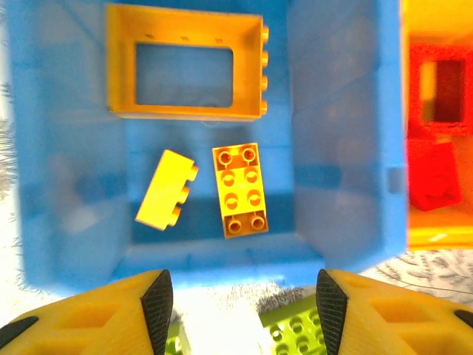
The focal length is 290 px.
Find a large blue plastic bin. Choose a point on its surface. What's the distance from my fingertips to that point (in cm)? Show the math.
Where the fingertips would meet: at (244, 283), depth ≈ 9.4 cm
Large blue plastic bin: at (329, 134), depth ≈ 16.5 cm
Forward = object depth - fingertip depth = 16.5 - 9.4 = 7.1 cm
Right of the fingertips ≈ 5.0 cm
Down from the fingertips ≈ -5.9 cm
Distance = √(forward² + right² + down²) = √(7.1² + 5.0² + (-5.9)²) = 10.5 cm
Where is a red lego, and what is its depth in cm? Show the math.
Location: (452, 105)
Opposite edges: (440, 44), (440, 134)
Apparent span = 134 - 44 = 90 px
Physical span ≈ 6.6 cm
Depth = focal length · physical span / apparent span = 290 · 6.6 / 90 = 21.3 cm
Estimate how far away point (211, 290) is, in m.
0.224
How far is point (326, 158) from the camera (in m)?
0.169
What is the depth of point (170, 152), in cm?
18.2
